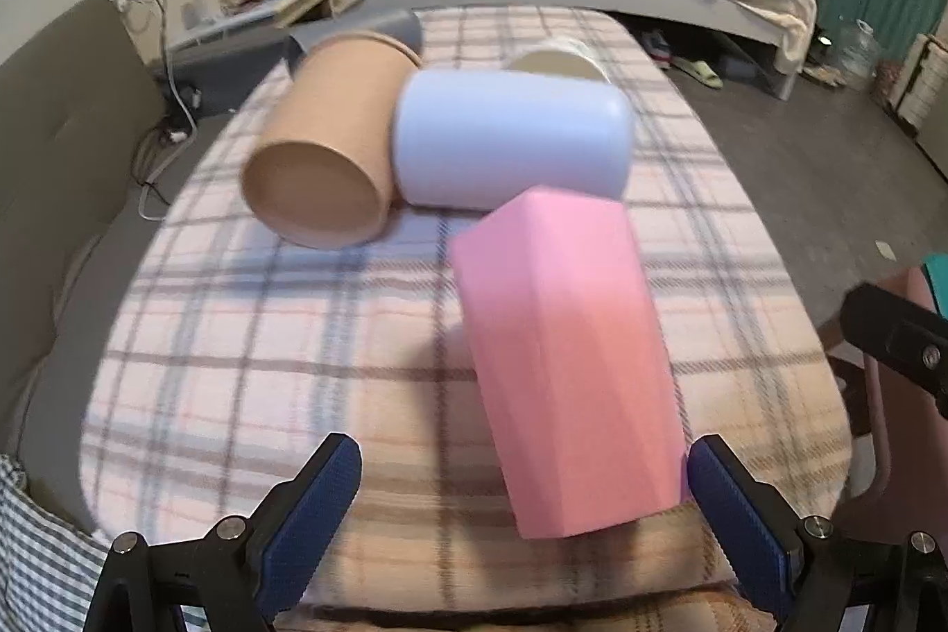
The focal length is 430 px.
### A laser rangefinder at the camera fires one pulse that strikes both the tan cup at (318, 175) and the pink hexagonal cup at (561, 325). Does the reflection off the tan cup at (318, 175) come back earlier?
Options: no | yes
no

### Which way should the tan cup at (318, 175) be pushed to move it toward the nearest side edge of the photo, right or left?
Options: right | left
left

### If this shot were printed on clear film and looked at from the back, would the tan cup at (318, 175) appear on the right or left of the pink hexagonal cup at (561, 325)?
Options: left | right
right

### Does `assert z(the tan cup at (318, 175)) <= z(the pink hexagonal cup at (561, 325))` pass, with z the distance along the camera's optical axis?
Options: yes | no
no

